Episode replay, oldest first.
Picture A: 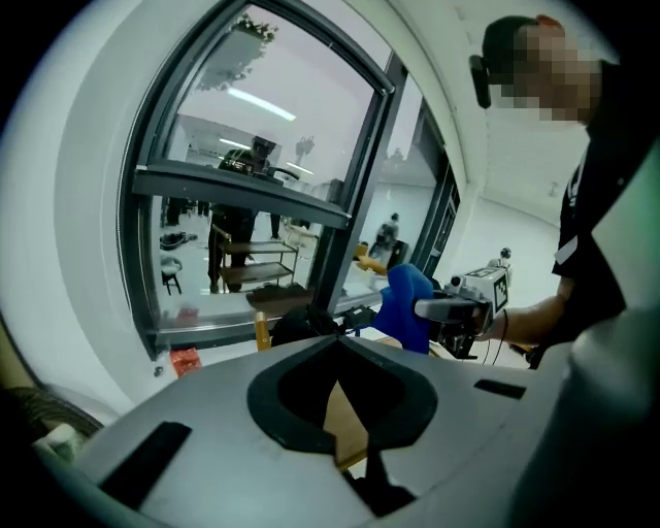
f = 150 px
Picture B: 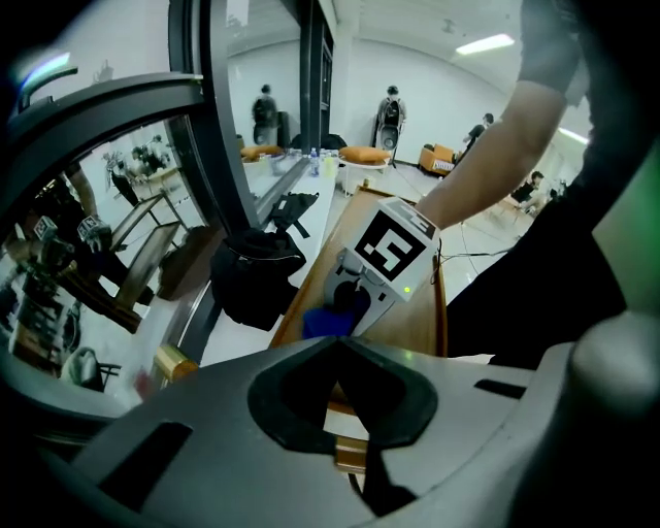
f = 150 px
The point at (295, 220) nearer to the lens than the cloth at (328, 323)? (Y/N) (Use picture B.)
N
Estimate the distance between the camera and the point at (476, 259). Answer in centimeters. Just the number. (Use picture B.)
145.7
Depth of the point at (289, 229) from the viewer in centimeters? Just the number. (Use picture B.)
83.5
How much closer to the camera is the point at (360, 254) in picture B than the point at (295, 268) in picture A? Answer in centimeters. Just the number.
81.2
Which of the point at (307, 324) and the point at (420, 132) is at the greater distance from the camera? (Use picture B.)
point at (420, 132)
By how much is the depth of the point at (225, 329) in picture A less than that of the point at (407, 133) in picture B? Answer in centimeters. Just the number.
202.5
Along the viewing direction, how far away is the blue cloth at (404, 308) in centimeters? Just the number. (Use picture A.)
20.2
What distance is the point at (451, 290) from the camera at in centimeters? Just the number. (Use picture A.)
24.1
